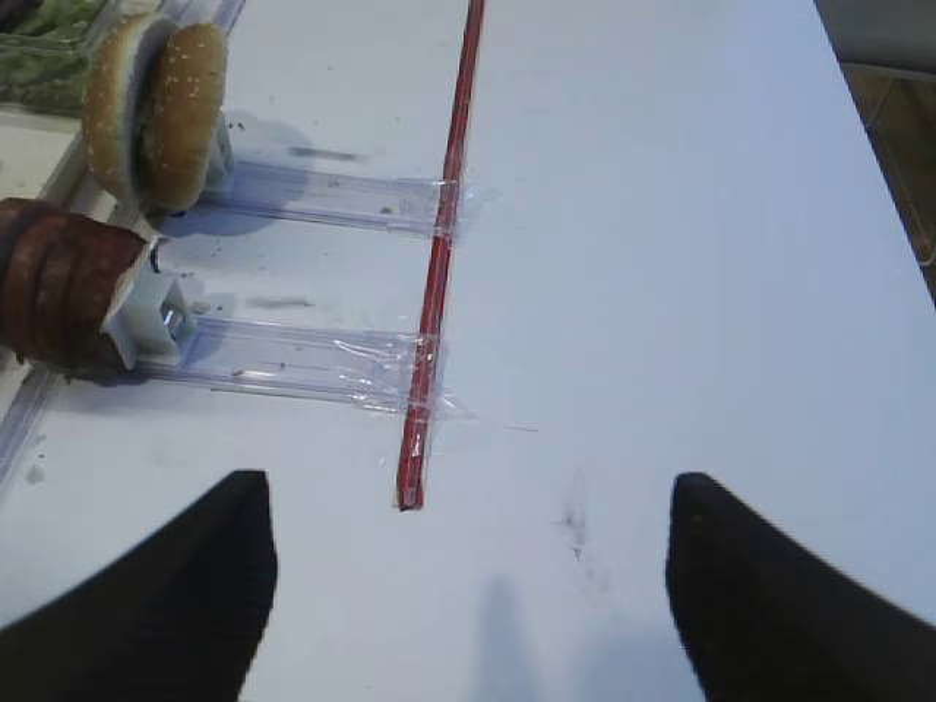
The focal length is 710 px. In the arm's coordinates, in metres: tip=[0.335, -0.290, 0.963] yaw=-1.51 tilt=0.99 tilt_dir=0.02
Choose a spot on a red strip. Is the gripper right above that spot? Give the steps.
Red strip: pixel (414, 446)
Going straight down, the gripper lands at: (442, 691)
Gap right in the image ≈ -0.014 m
Gap up in the image ≈ 0.096 m
Image right, in the arm's axes = (cos(yaw), sin(yaw)) = (cos(-1.51), sin(-1.51)) = (0.061, -0.998)
Image up, in the arm's axes = (-sin(yaw), cos(yaw)) = (0.998, 0.061)
Move = gap right × image right + gap up × image up = -0.014 × (0.061, -0.998) + 0.096 × (0.998, 0.061) = (0.095, 0.020) m
Goal = tip + move = (0.335, -0.290) + (0.095, 0.020) = (0.430, -0.270) m
Distance to move = √(0.095² + 0.020²) = 0.097 m
Lined up (within 0.02 m)? 0.097 ≥ 0.02, so no
